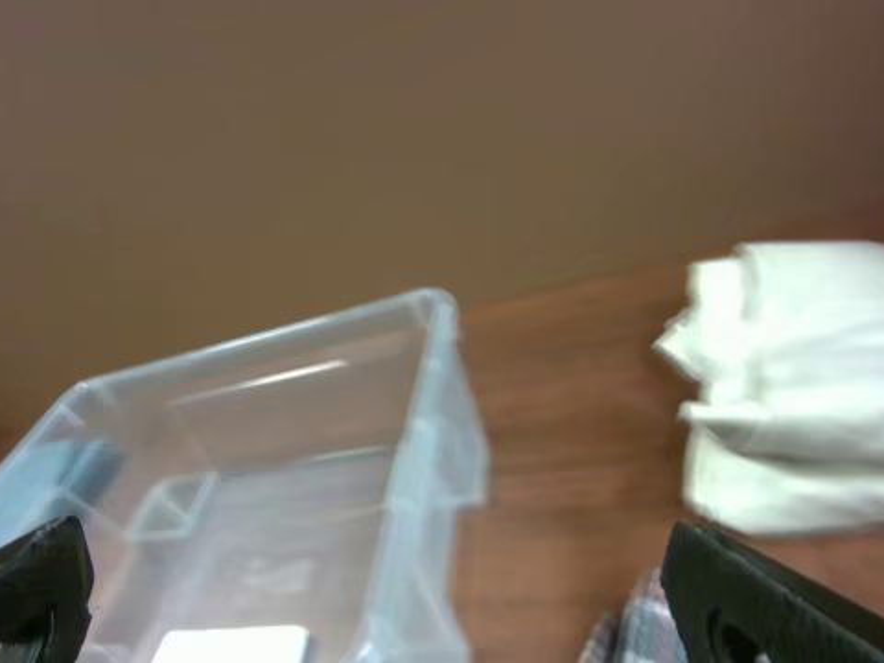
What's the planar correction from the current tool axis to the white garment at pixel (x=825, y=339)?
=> right 0.241 meters, down 0.072 meters
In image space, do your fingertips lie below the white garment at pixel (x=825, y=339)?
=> yes
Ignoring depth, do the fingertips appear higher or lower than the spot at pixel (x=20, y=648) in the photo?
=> higher
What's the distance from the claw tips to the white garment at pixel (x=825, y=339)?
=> approx 0.341 meters
